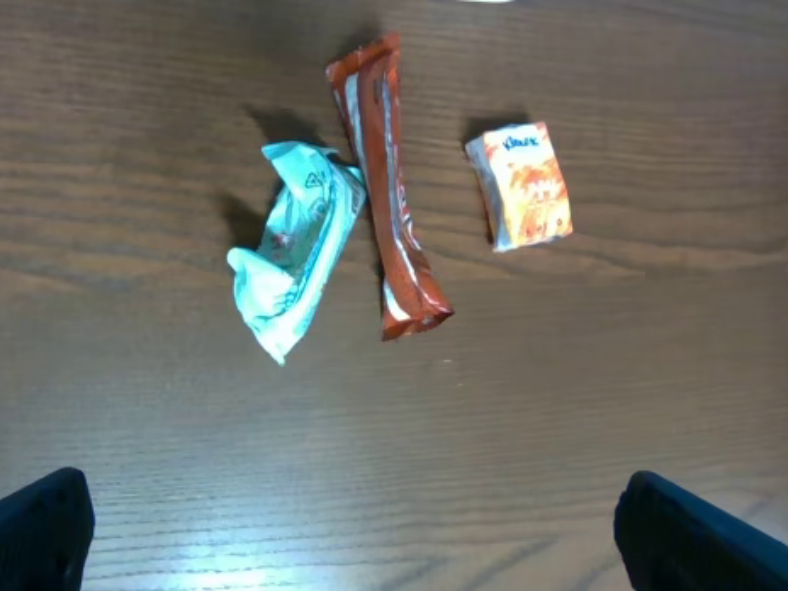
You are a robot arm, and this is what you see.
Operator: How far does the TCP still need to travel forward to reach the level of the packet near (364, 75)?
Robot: Moving straight along its axis, the tool tip reaches the level of the packet near (364, 75) after 27.0 centimetres.
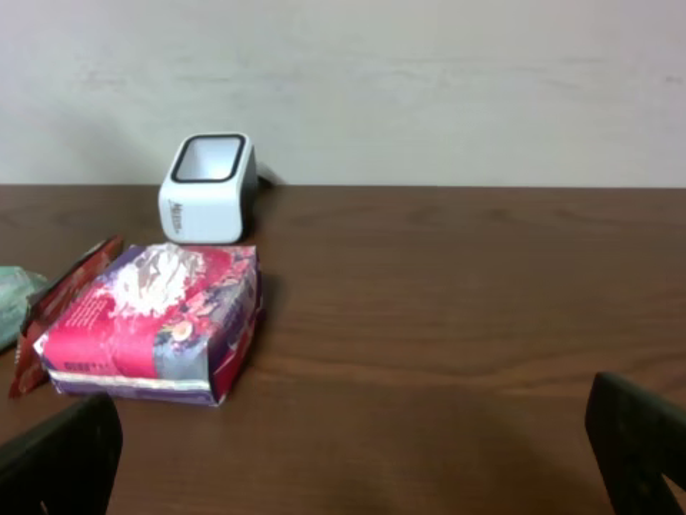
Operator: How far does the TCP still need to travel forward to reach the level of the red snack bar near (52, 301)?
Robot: Moving straight along its axis, the tool tip reaches the level of the red snack bar near (52, 301) after 24.6 centimetres.
